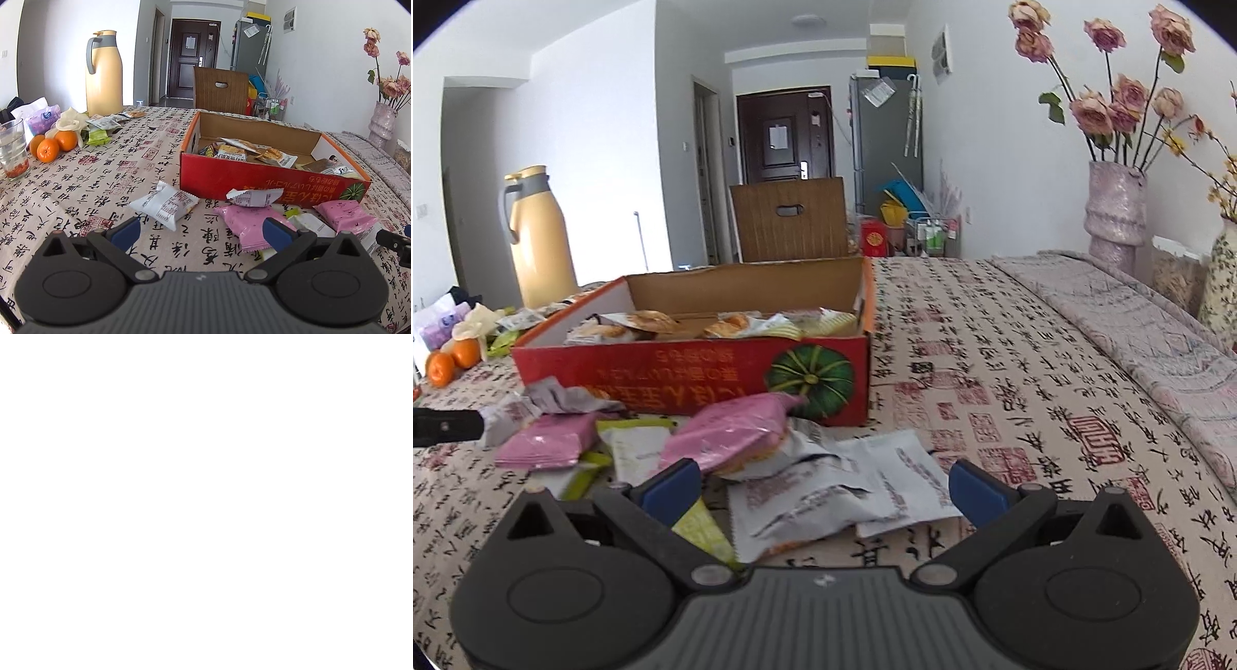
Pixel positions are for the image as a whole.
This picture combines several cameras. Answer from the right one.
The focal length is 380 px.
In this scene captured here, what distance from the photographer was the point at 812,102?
3825 mm

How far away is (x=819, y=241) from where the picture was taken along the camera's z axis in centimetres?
124.8

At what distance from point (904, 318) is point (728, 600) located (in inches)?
16.35

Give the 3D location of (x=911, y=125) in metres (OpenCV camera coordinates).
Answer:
(0.666, -1.949, 2.523)

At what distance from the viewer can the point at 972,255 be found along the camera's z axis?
178.5cm

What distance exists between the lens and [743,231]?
3.872ft

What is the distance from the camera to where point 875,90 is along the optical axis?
2394 mm

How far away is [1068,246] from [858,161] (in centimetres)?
230.3

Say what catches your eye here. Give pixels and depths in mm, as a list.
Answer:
- red cardboard box (702, 363): 248 mm

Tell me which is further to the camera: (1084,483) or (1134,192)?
(1134,192)

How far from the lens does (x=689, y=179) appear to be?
289.7cm

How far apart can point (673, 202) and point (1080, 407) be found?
308.4 cm

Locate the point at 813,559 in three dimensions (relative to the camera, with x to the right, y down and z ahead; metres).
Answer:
(-0.007, 0.091, 0.173)

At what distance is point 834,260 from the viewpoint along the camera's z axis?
424 mm

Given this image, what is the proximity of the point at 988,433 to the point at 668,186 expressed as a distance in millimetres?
3015

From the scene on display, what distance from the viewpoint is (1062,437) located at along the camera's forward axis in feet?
0.765

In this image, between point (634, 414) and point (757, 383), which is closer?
point (757, 383)

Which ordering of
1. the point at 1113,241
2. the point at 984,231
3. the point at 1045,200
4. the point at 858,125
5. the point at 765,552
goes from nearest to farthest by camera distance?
the point at 765,552 < the point at 1113,241 < the point at 1045,200 < the point at 984,231 < the point at 858,125
